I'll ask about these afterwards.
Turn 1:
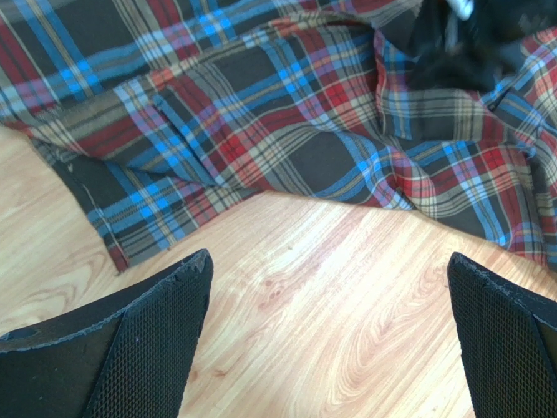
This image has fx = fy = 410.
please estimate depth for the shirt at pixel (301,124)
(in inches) 13.5
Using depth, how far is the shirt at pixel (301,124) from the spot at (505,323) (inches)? 10.7
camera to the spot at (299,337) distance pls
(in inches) 13.3
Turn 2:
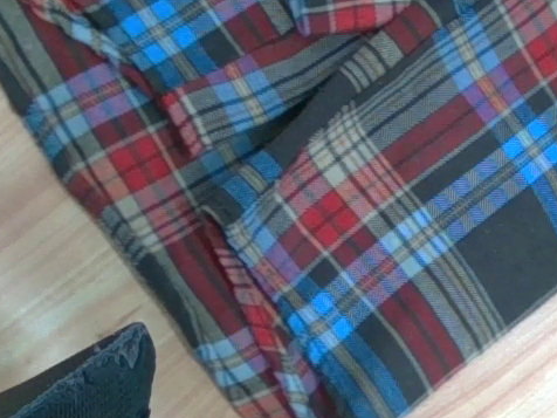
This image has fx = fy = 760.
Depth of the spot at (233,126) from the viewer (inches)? 11.6
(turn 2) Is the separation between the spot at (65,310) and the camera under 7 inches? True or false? False
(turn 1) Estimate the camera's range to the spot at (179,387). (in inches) 4.8
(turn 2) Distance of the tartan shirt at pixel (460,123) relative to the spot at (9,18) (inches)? 6.9
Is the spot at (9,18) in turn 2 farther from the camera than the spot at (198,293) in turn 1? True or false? True
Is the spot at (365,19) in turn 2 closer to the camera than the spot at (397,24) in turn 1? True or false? True
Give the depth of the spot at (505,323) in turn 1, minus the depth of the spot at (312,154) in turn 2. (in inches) -8.4
